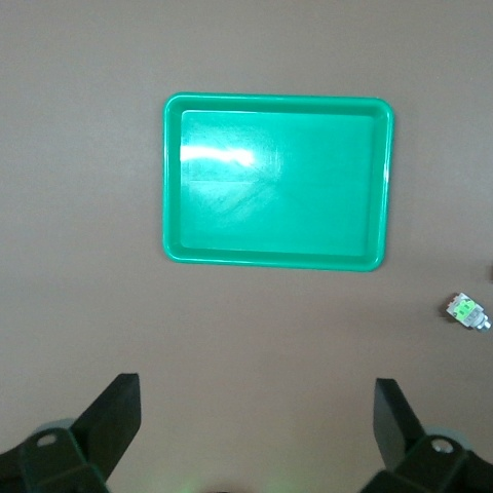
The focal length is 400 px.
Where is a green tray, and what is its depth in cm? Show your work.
Location: (275, 180)
Opposite edges: (164, 178), (387, 185)
Apparent size = sqrt((387 - 164)**2 + (185 - 178)**2) = 223 px
Real size ~ 33.3 cm
Distance = focal length * real size / apparent size = 400 * 33.3 / 223 = 59.7 cm
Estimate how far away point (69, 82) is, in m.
0.605
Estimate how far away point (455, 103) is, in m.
0.585
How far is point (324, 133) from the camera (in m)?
0.598
